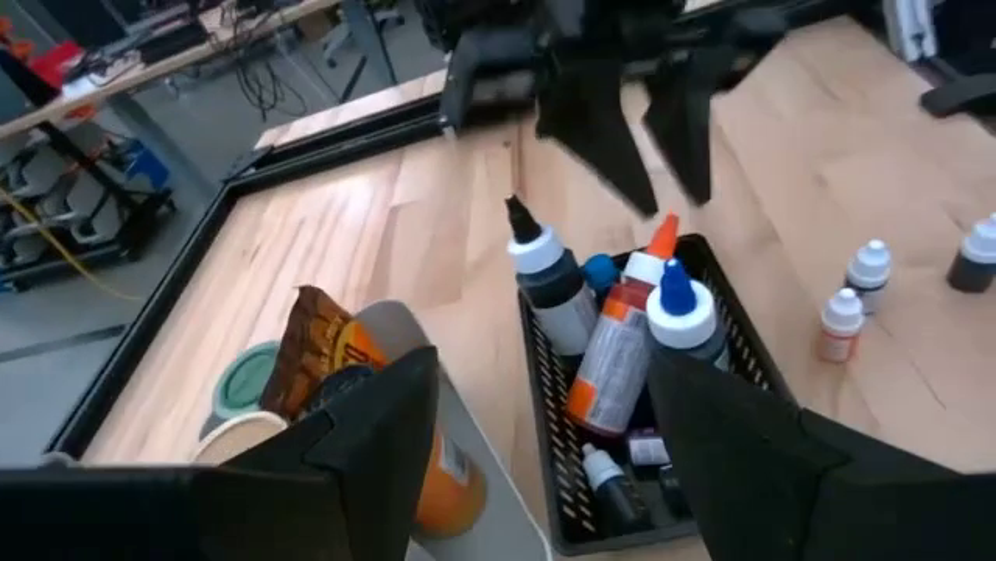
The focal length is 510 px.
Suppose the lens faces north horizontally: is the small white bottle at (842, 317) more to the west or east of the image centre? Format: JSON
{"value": "east"}
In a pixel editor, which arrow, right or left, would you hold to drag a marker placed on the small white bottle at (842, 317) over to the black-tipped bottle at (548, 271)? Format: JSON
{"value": "left"}
